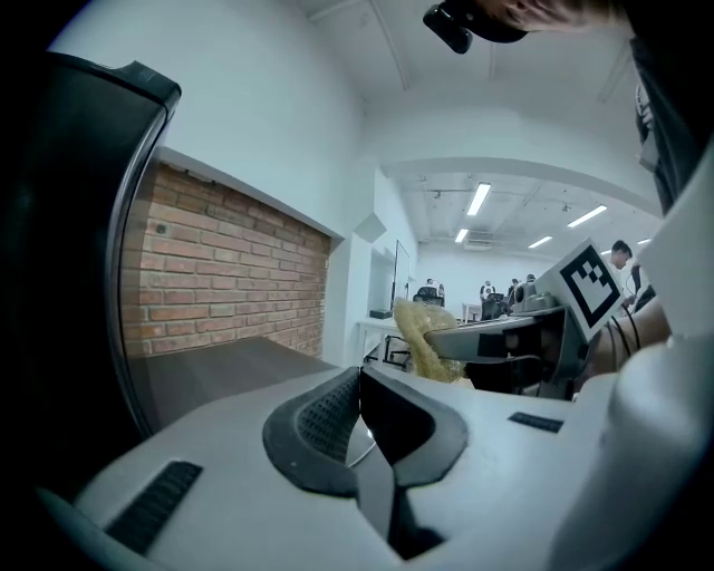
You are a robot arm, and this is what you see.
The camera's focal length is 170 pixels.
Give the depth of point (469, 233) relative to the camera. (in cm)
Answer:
About 440.7 cm.
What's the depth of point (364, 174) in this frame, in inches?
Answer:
About 49.2 in.
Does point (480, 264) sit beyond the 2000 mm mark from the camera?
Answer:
Yes.
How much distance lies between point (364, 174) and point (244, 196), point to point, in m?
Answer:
About 0.966 m.
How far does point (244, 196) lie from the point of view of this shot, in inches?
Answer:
About 25.8 in.
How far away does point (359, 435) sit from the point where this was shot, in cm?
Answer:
About 28.3 cm.
